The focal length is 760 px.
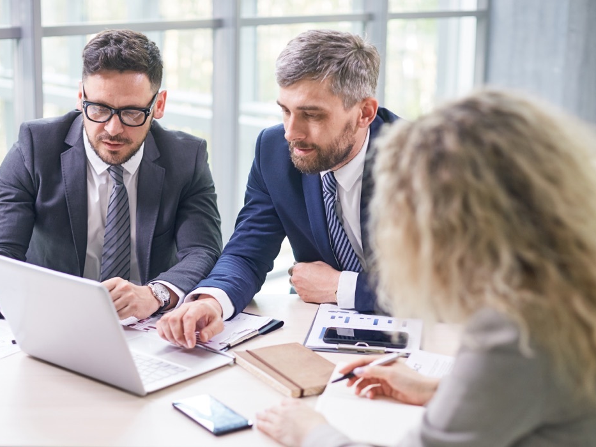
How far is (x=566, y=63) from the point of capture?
17.8 ft

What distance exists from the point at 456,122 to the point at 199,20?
2.93 m

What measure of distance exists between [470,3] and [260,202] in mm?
4088

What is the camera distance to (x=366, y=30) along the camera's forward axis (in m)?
4.81

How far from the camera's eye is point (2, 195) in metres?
2.22

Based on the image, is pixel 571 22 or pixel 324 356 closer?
pixel 324 356

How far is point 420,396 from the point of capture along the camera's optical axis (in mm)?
1480

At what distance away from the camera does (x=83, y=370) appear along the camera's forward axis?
1595mm

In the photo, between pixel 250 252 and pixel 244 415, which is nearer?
pixel 244 415

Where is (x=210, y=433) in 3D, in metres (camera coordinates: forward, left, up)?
(1.38, 0.16, -0.39)

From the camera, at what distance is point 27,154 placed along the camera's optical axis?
2255mm

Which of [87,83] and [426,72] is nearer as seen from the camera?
[87,83]

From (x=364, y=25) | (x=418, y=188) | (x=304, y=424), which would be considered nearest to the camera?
(x=418, y=188)

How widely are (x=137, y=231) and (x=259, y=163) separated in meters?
0.43

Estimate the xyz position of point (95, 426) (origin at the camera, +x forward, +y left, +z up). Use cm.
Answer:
(139, 38, -38)

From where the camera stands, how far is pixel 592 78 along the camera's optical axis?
5408 millimetres

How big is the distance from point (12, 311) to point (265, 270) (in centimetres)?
81

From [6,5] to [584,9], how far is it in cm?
388

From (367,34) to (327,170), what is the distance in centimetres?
269

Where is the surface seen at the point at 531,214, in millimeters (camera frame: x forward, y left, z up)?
(1030, -314, 12)

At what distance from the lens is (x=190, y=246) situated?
7.54ft

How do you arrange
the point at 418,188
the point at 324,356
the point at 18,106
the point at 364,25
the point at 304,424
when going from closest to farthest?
1. the point at 418,188
2. the point at 304,424
3. the point at 324,356
4. the point at 18,106
5. the point at 364,25

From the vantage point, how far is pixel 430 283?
3.53 ft
